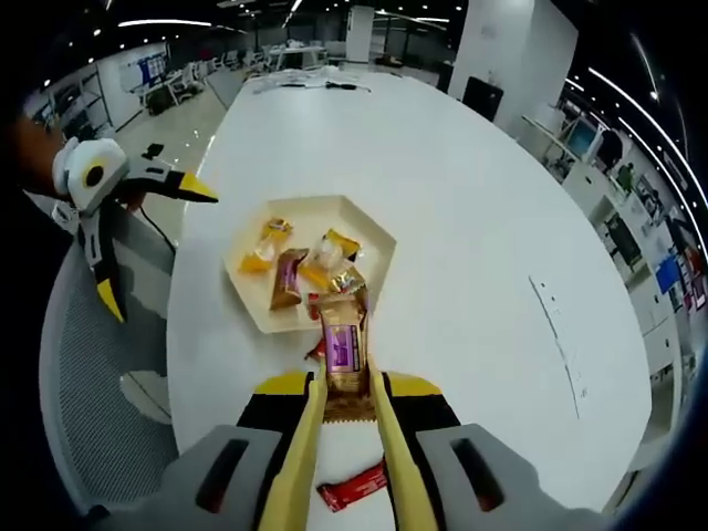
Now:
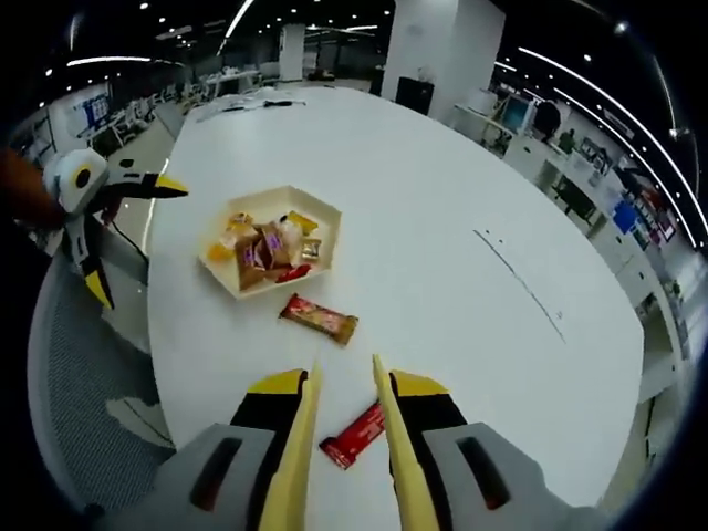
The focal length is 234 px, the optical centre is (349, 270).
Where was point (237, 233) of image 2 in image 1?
[274, 243]
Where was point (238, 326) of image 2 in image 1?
[259, 356]
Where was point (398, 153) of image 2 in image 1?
[465, 168]
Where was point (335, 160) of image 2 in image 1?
[396, 167]
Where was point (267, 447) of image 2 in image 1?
on the gripper
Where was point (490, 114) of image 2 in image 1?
[556, 133]
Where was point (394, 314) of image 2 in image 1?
[426, 374]
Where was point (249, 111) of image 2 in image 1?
[310, 90]
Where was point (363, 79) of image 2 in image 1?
[431, 71]
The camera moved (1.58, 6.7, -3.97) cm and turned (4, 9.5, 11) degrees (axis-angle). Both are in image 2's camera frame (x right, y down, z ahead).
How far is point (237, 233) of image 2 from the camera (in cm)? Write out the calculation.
Match in image 1: (274, 243)
Lens distortion: too large to triangulate
Depth ≈ 31.3 cm
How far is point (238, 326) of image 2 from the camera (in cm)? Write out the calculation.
Match in image 1: (259, 356)
Lens distortion: too large to triangulate
Depth ≈ 25.2 cm
